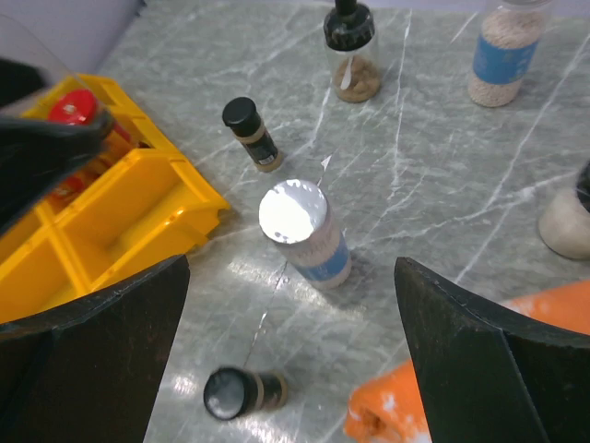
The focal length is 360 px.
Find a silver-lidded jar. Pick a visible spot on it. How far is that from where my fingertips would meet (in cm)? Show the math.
Where the fingertips would meet: pixel (288, 265), depth ~ 14.9 cm
Silver-lidded jar: pixel (296, 214), depth ~ 28.2 cm
Forward = object depth - fingertip depth = 28.2 - 14.9 = 13.3 cm
Right of the fingertips ~ 0.1 cm
Down from the fingertips ~ -2.3 cm
Total distance = sqrt(forward**2 + right**2 + down**2) = sqrt(13.3**2 + 0.1**2 + (-2.3)**2) = 13.5 cm
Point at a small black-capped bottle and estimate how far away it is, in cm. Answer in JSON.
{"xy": [241, 115], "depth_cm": 40.0}
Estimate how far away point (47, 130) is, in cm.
15.9
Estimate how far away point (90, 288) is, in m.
0.39
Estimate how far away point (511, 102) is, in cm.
44.1
